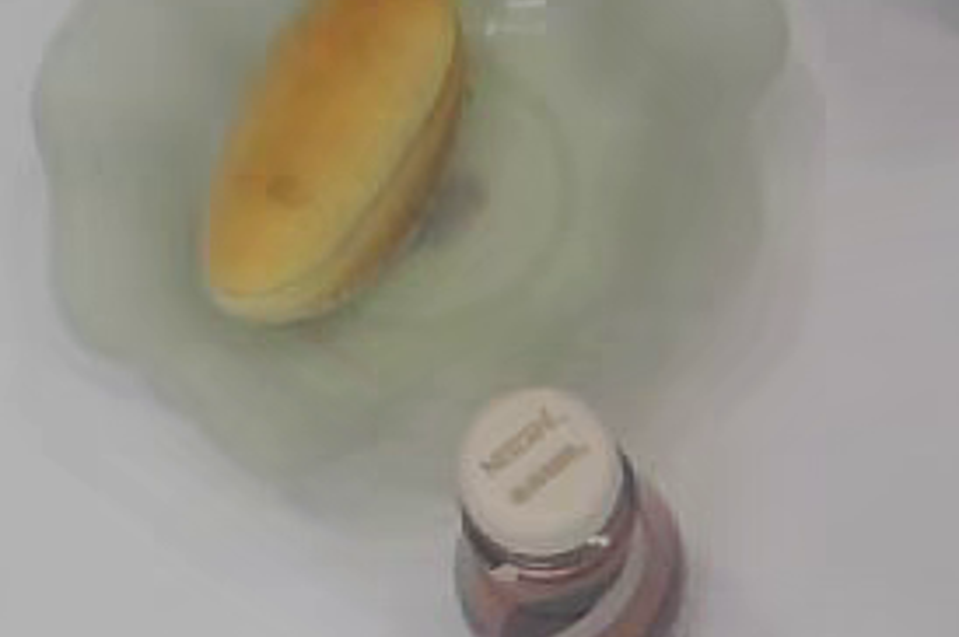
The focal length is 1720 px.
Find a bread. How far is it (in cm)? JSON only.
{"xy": [330, 131], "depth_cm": 48.1}
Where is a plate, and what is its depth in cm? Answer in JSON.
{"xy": [663, 267], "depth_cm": 49.2}
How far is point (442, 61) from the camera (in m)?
0.494
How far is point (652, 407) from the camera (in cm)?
50.9
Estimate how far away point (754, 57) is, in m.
0.482
